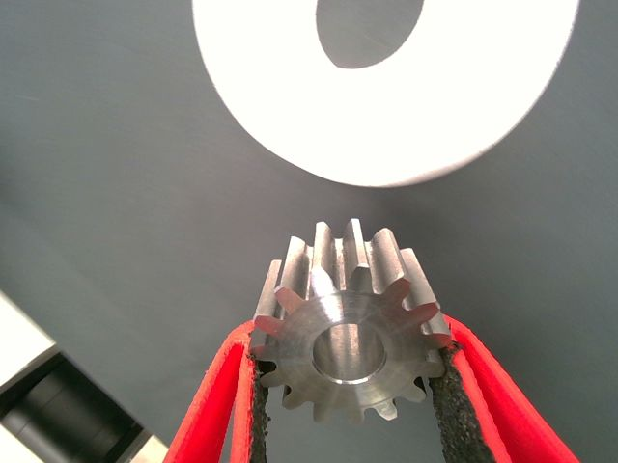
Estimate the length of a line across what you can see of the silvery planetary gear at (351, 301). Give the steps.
Actual size ≈ 4.5 cm
Edges: (349, 417), (354, 219)
Size in pixels = √((354 - 349)² + (417 - 219)²) = 198 px
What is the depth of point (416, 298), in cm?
7.4
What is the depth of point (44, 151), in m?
0.20
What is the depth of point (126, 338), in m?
0.22
